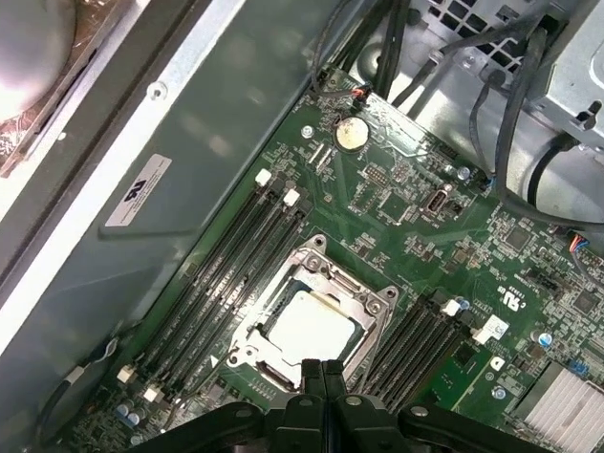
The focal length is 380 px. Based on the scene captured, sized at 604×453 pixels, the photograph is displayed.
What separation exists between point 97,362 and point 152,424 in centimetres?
6.1

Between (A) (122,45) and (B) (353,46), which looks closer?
(A) (122,45)

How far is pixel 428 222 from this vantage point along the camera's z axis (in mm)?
239

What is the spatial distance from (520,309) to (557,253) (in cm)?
4.2

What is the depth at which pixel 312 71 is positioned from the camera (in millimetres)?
210

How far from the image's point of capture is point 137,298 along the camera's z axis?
224 mm

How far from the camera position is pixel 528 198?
0.795ft

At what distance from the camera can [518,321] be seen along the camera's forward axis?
0.238m

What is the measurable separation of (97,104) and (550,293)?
0.263 m

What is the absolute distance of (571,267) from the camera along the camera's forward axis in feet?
0.776

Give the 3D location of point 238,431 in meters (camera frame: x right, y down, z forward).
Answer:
(-0.016, 0.053, 0.096)

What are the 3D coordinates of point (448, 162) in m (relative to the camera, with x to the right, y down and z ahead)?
(0.092, -0.040, 0.238)

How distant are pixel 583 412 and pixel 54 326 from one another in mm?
288

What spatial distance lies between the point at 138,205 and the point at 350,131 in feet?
0.459

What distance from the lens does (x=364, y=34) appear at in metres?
0.252

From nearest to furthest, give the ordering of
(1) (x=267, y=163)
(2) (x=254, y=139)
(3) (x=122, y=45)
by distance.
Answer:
1. (3) (x=122, y=45)
2. (2) (x=254, y=139)
3. (1) (x=267, y=163)

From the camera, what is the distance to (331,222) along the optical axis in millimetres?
240

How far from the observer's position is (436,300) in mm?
221

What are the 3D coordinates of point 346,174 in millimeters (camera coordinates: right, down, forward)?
(28, -33, 239)

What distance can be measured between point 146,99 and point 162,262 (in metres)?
0.137

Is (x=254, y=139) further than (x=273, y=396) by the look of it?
No

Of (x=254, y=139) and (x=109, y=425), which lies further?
(x=109, y=425)

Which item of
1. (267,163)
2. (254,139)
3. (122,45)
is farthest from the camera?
(267,163)
